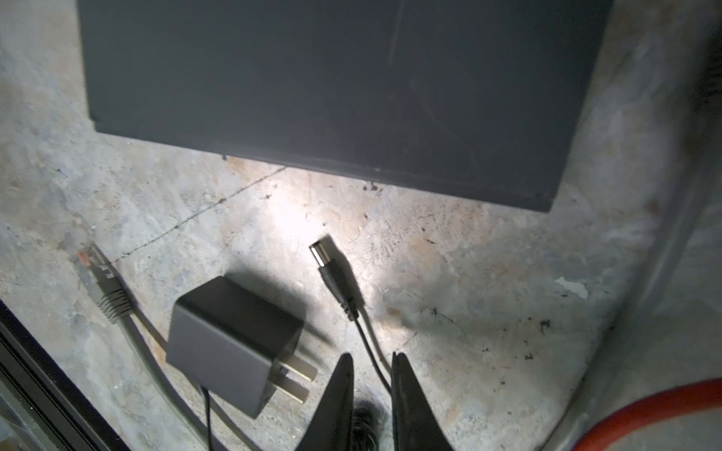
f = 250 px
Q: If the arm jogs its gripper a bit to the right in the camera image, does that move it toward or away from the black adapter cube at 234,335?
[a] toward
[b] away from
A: [b]
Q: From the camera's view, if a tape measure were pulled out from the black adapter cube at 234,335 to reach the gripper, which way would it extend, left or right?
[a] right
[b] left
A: [a]
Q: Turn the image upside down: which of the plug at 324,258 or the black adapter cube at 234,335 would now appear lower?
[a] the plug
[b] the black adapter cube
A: [a]
